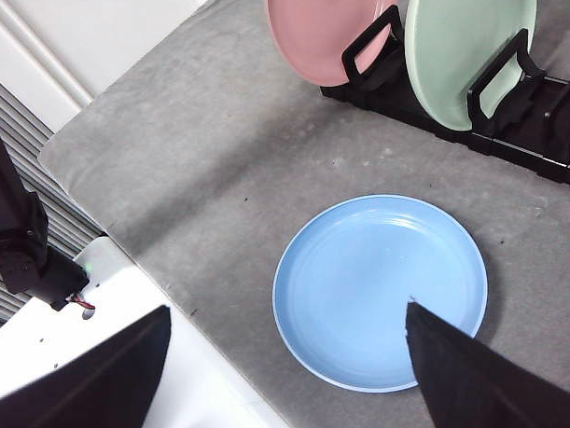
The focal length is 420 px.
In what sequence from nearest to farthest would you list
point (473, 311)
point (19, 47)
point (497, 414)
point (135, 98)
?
point (497, 414)
point (473, 311)
point (135, 98)
point (19, 47)

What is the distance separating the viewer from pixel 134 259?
1.834 ft

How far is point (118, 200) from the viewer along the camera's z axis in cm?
64.1

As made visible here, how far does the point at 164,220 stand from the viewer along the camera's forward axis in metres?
0.581

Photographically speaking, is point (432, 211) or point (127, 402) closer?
point (127, 402)

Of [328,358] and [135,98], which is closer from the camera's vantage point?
[328,358]

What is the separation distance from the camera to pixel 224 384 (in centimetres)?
42.2

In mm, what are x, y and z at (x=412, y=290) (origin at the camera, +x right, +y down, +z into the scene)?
(121, 73, 399)

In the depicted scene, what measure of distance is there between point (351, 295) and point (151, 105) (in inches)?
20.96

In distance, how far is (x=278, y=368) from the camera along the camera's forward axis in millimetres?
409

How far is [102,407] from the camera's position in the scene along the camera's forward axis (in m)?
0.086

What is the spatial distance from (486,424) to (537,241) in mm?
365

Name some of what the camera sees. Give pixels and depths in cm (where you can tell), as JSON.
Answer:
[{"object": "rack", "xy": [542, 125]}, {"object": "blue plate", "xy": [379, 293], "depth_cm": 40.9}, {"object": "pink plate", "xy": [323, 26], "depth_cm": 53.1}, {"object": "green plate", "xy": [463, 50], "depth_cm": 44.0}]

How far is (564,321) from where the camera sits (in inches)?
13.61

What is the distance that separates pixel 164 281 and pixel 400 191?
0.993ft

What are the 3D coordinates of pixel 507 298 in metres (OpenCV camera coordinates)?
(0.196, 0.075, 0.371)

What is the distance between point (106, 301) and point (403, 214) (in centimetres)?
37.8

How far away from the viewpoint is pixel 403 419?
13.68 inches
